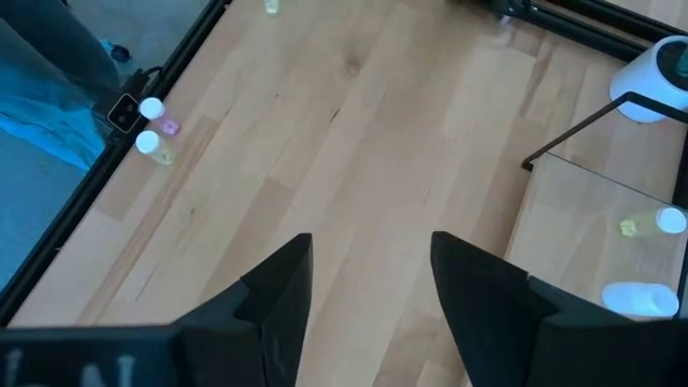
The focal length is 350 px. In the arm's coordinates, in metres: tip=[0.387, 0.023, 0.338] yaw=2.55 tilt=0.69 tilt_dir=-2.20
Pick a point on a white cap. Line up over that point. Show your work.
White cap: pixel (672, 221)
Where the gripper would land: (342, 292)
Error right in the picture ≈ 0.346 m
Error up in the picture ≈ 0.068 m
Picture right, in the arm's axes = (cos(yaw), sin(yaw)) = (cos(2.55), sin(2.55)) = (-0.830, 0.558)
Picture up, in the arm's axes = (-sin(yaw), cos(yaw)) = (-0.558, -0.830)
Move = error right × picture right + error up × picture up = 0.346 × (-0.830, 0.558) + 0.068 × (-0.558, -0.830) = (-0.325, 0.137) m
Goal = tip + move = (0.387, 0.023) + (-0.325, 0.137) = (0.062, 0.160) m
Length of the move = √((-0.325)² + 0.137²) = 0.353 m
Already lined up (within 0.02 m)? 0.353 ≥ 0.02, so no
